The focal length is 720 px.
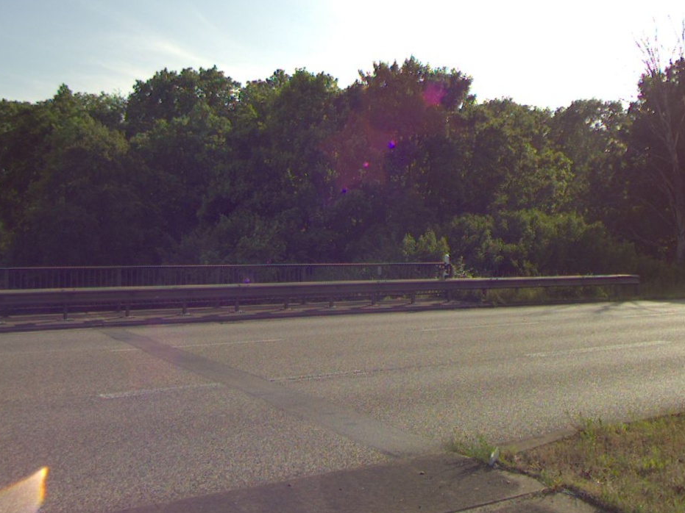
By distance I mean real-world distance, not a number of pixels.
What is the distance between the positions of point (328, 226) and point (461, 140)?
7.07 metres

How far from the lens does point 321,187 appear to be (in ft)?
105

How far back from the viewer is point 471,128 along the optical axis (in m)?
32.7

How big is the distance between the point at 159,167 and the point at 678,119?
37327 mm

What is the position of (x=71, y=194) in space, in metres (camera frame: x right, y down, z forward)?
(-20.05, -4.42, 52.02)

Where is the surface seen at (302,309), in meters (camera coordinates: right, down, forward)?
(-0.96, 1.19, 17.19)

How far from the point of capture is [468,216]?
90.2 ft

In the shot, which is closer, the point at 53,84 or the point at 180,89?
the point at 180,89

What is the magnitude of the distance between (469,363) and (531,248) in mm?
18646

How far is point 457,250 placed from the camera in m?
26.1

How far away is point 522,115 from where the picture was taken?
3638 centimetres

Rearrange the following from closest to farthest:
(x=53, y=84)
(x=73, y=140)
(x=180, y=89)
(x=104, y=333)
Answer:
(x=104, y=333)
(x=73, y=140)
(x=180, y=89)
(x=53, y=84)

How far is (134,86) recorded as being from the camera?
222 feet

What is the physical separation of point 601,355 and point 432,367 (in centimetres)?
244

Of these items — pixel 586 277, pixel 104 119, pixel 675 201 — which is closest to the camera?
pixel 586 277

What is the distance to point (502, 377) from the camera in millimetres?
7841

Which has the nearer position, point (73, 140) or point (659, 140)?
point (659, 140)

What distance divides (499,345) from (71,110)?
69198mm

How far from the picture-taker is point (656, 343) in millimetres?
10779

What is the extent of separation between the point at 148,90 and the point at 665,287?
5666 cm

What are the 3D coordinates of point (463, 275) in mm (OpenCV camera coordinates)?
(3370, 491, 20727)

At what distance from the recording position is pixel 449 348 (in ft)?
33.5

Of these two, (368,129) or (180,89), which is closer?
(368,129)
